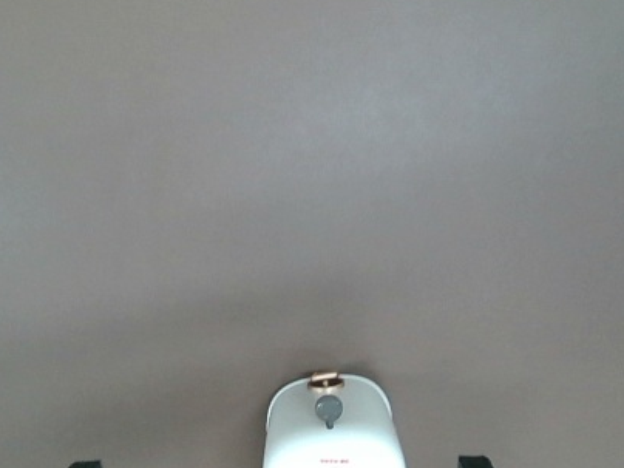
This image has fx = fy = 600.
**Question:** Work out how far the surface at column 142, row 237 is from the camera's viewpoint. I need it in inches.
**Answer:** 25.7 inches

**Question:** camera to the surface at column 189, row 39 distance pls
I need it in inches.
**Answer:** 24.9 inches

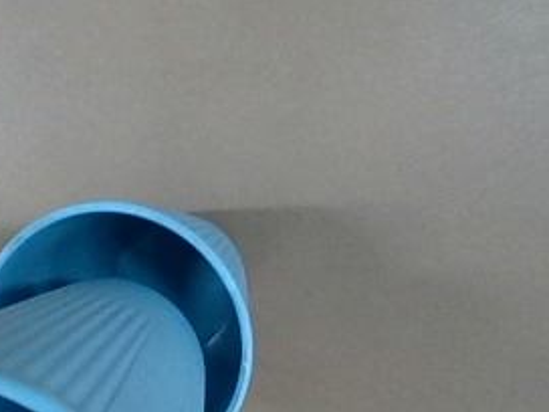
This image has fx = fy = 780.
**Question:** Work out how far the surface at column 128, row 247 is from the camera's viewpoint. I need it in inches.
**Answer:** 12.4 inches

**Question:** camera to the surface at column 69, row 69 distance pls
I need it in inches.
**Answer:** 12.6 inches

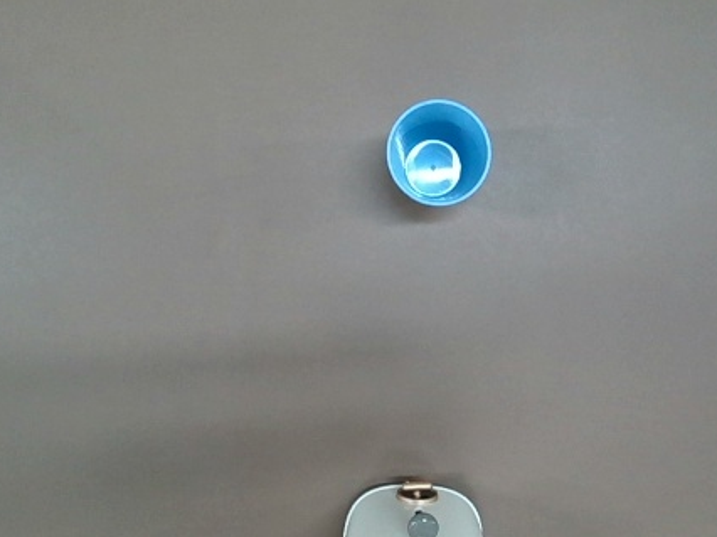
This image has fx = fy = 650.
**Question:** Work out how far the surface at column 695, row 202 is from the camera's viewpoint. I need it in inches.
**Answer:** 23.8 inches

**Question:** camera to the surface at column 453, row 428 distance pls
I need it in inches.
**Answer:** 24.9 inches

